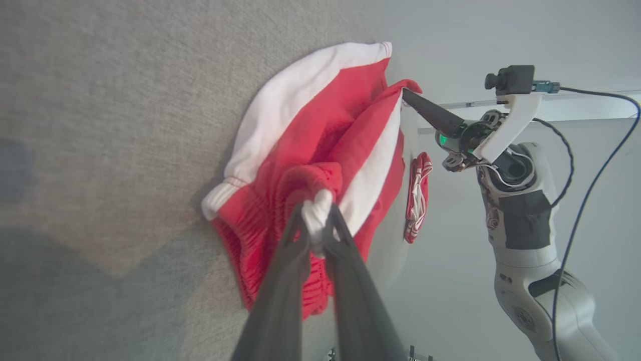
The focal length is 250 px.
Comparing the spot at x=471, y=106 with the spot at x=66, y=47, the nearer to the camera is the spot at x=66, y=47.
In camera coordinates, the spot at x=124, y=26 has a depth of 77 millimetres.
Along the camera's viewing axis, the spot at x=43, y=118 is 63 millimetres out.
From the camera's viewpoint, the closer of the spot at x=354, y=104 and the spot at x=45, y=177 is the spot at x=45, y=177.
